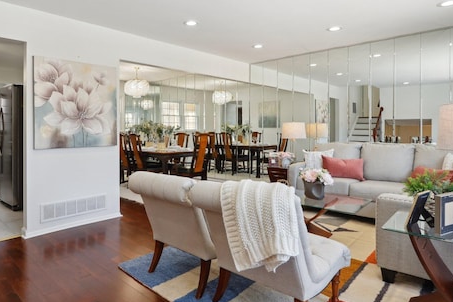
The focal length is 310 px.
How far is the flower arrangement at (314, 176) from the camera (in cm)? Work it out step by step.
Edges: (300, 174), (333, 180)
True span ~ 32.1 cm
Span in the image = sqrt((333 - 300)**2 + (180 - 174)**2) = 34 px
Distance = focal length * true span / span in the image = 310 * 32.1 / 34 = 292.7 cm
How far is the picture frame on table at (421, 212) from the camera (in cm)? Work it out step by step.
Edges: (430, 190), (430, 227)
True span ~ 22.1 cm
Span in the image = 227 - 190 = 37 px
Distance = focal length * true span / span in the image = 310 * 22.1 / 37 = 185.2 cm
